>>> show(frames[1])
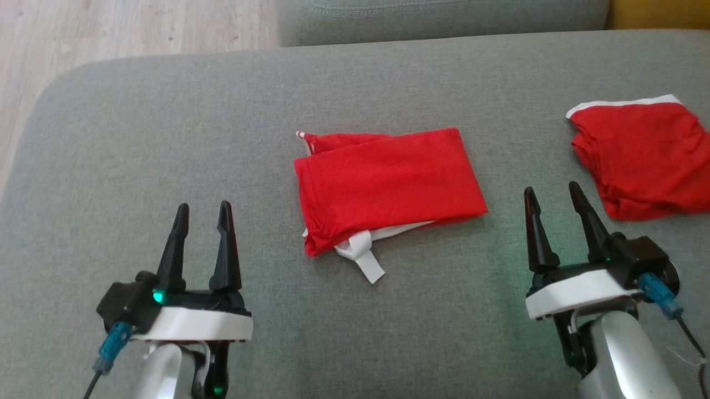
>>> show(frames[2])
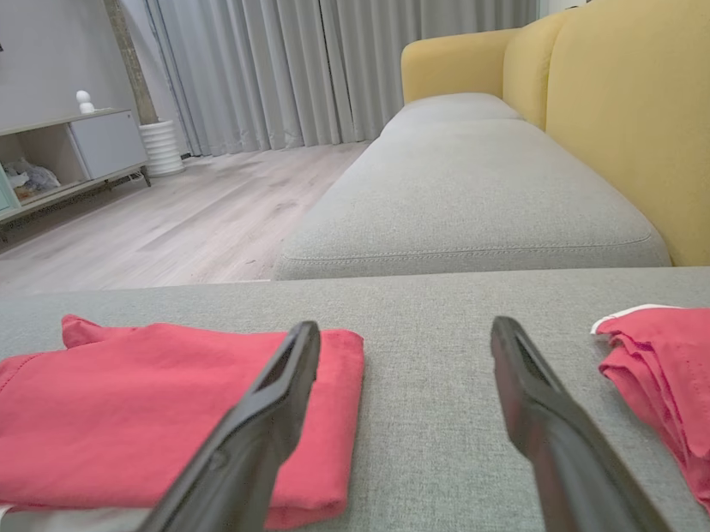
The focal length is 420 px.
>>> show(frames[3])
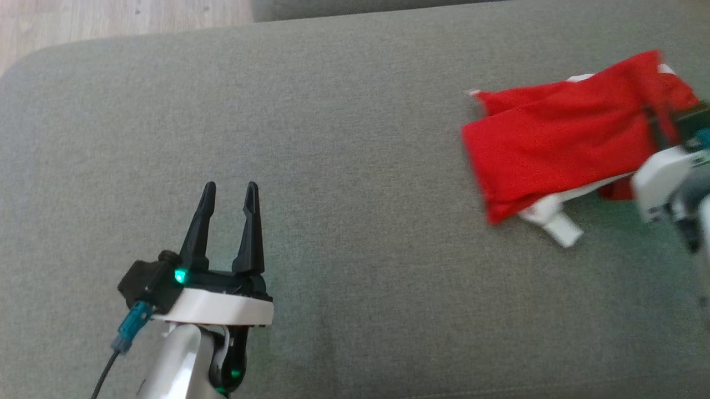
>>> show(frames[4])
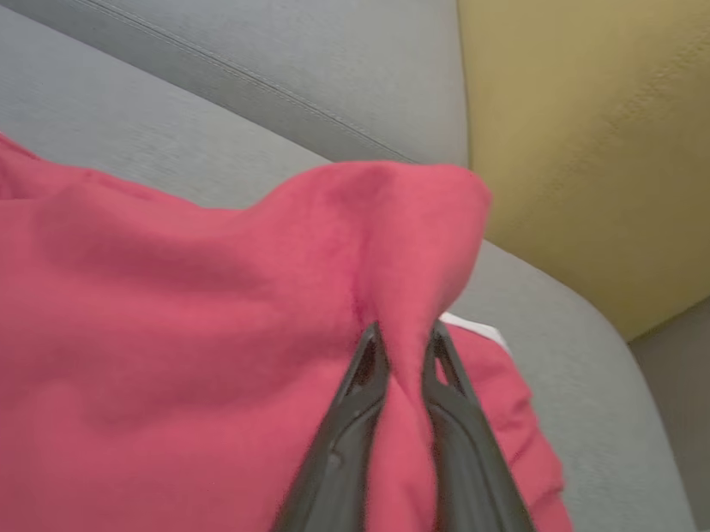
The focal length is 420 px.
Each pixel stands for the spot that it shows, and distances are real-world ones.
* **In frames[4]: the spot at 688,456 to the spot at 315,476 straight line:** 0.59 m
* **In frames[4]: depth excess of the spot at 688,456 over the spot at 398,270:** 0.35 m
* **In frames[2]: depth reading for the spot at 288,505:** 0.18 m
